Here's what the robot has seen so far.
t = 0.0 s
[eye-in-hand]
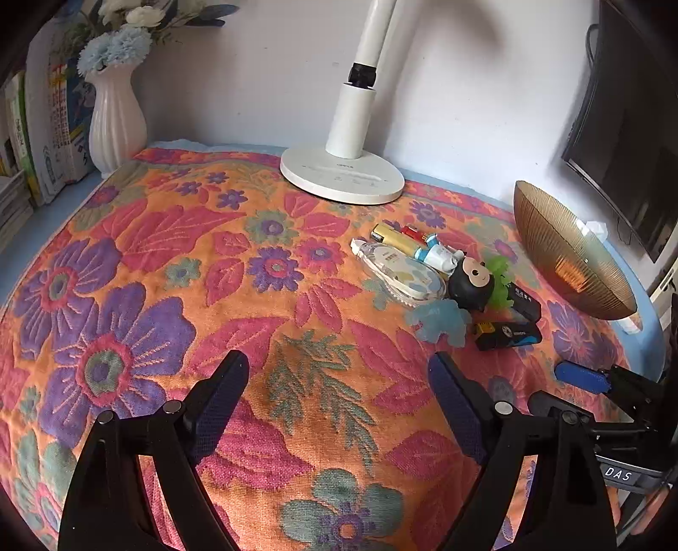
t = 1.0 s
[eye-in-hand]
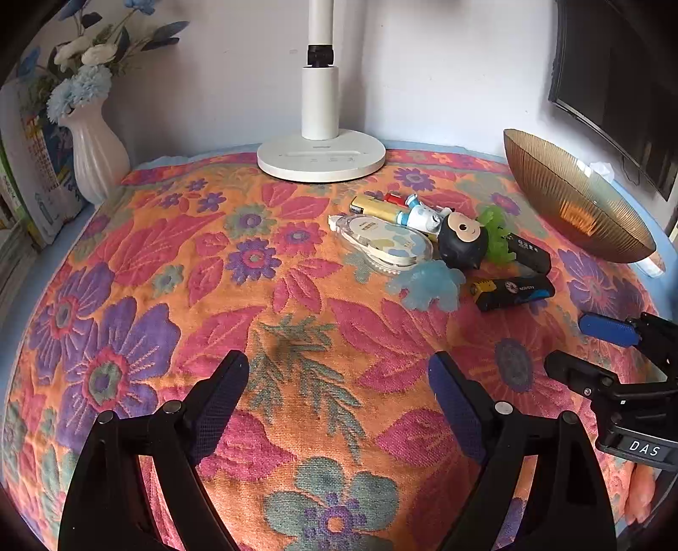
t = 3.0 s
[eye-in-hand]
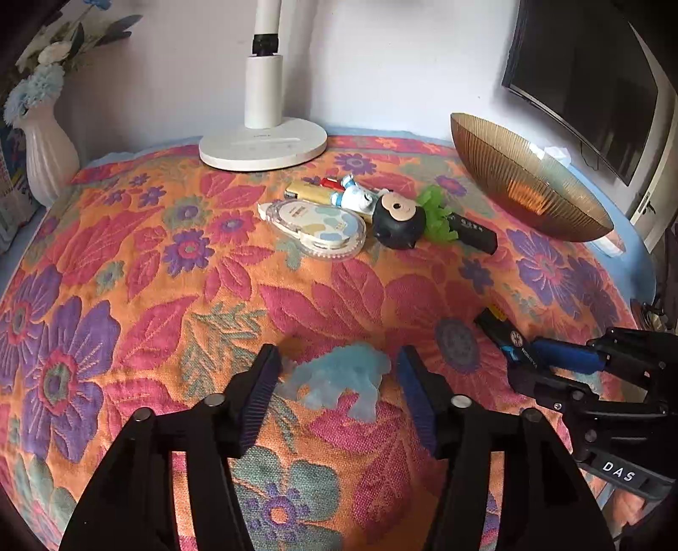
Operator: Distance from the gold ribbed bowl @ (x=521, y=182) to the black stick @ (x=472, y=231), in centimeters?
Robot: 7.6 centimetres
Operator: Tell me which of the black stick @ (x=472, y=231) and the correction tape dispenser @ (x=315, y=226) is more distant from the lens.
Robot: the black stick
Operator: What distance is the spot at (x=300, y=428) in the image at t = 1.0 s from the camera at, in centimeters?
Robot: 10.6 centimetres
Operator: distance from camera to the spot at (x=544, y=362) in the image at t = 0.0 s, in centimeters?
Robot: 16.9 centimetres
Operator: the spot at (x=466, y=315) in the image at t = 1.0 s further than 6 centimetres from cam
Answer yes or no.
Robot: yes
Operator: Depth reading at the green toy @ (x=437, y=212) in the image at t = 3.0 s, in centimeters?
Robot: 18.6 centimetres
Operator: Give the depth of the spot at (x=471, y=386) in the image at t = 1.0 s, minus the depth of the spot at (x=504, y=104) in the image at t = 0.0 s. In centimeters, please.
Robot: -22.3 centimetres
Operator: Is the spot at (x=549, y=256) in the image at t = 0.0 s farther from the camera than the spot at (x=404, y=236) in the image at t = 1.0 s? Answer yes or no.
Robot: yes
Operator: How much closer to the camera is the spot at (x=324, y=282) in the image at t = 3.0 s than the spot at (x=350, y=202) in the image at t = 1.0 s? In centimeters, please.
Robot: 7.1 centimetres
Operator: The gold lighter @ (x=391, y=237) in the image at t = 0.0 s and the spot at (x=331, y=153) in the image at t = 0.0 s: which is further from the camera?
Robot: the spot at (x=331, y=153) in the image at t = 0.0 s
